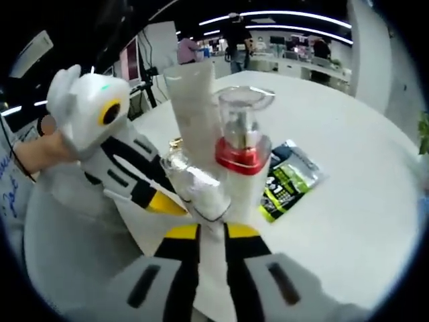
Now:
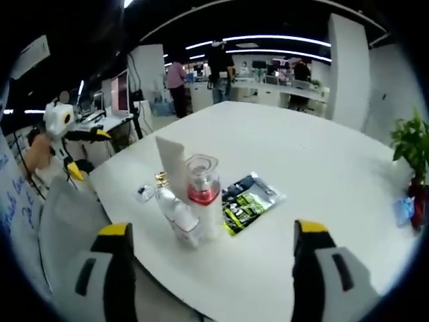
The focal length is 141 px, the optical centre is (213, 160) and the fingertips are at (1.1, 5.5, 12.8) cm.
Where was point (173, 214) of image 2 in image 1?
[189, 192]
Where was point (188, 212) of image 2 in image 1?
[214, 190]
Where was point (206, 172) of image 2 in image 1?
[253, 113]
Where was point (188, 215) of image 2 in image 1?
[215, 194]
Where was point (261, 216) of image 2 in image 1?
[305, 196]
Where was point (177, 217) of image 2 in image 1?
[197, 197]
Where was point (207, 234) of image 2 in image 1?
[241, 219]
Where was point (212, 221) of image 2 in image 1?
[252, 199]
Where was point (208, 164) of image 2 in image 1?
[259, 97]
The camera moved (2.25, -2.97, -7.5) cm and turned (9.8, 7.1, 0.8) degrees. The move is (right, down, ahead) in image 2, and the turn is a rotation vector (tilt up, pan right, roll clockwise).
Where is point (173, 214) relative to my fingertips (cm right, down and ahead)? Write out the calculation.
Same point in image 1: (189, 192)
Lens distortion: small
Without the rotation = (189, 192) rotated by (-9.8, -7.1, -0.8) degrees = (169, 221)
Shift in y = 221 - 214 = 7 px, too small to triangulate
Depth by eye ≈ 16.8 cm
Right of the camera ≈ -5.2 cm
Down from the camera ≈ 7.0 cm
From the fingertips = (right, down, depth) - fingertips = (-5.2, 7.0, 16.8) - (1.1, 5.5, 12.8) = (-6.3, 1.5, 4.0) cm
Is that point where the fingertips would close? no
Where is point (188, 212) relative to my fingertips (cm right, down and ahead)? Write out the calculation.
Same point in image 1: (214, 190)
Lens distortion: too large to triangulate
Depth by eye ≈ 17.3 cm
Right of the camera ≈ -3.3 cm
Down from the camera ≈ 6.9 cm
From the fingertips = (right, down, depth) - fingertips = (-3.3, 6.9, 17.3) - (1.1, 5.5, 12.8) = (-4.4, 1.4, 4.5) cm
Is that point where the fingertips would close? no
